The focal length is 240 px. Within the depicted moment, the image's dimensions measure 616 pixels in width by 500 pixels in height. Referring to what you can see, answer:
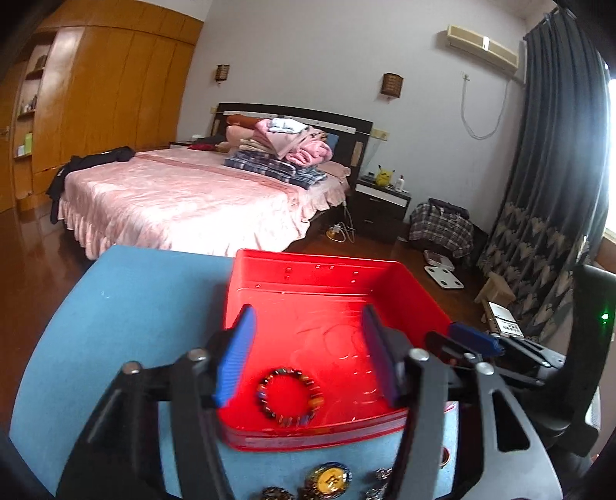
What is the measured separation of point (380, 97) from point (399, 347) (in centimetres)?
250.6

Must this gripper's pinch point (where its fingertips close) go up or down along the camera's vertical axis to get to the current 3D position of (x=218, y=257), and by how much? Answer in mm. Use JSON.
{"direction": "up", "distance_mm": 25}

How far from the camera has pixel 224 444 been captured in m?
0.14

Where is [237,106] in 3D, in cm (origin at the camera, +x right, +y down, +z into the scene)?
(-88.9, -179.8, 242.8)

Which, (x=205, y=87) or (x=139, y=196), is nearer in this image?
(x=139, y=196)

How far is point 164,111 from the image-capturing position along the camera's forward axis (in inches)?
98.43

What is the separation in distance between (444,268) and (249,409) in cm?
205.4

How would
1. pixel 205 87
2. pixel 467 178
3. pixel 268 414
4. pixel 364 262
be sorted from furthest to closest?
pixel 205 87
pixel 467 178
pixel 364 262
pixel 268 414

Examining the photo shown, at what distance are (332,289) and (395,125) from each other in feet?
7.32

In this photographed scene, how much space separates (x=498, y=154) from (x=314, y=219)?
6.577 feet

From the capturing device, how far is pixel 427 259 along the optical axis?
188.6 centimetres

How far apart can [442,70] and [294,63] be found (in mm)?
1608

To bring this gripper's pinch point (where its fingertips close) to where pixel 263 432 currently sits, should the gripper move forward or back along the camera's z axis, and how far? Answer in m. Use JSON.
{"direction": "back", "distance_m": 0.018}

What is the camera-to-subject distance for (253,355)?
23.3 cm

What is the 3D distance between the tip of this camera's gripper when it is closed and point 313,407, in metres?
0.13

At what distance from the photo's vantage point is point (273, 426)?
165mm

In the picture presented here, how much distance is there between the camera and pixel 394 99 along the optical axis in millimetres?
1872

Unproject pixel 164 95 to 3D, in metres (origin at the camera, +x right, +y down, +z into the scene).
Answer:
(-2.056, -2.233, 2.331)

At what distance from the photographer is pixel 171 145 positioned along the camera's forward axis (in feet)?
8.33

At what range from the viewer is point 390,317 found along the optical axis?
1.101 feet

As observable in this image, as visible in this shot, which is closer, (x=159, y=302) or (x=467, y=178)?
(x=159, y=302)

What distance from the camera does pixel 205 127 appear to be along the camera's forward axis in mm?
2705

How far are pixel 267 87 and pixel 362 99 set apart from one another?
111.9 cm

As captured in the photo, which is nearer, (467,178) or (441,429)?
(441,429)

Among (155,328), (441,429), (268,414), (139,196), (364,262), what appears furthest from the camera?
(139,196)

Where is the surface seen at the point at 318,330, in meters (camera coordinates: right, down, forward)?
(0.011, 0.099, 0.290)

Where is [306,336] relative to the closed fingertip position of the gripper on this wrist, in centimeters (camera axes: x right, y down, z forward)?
(-0.4, 6.8, 14.7)
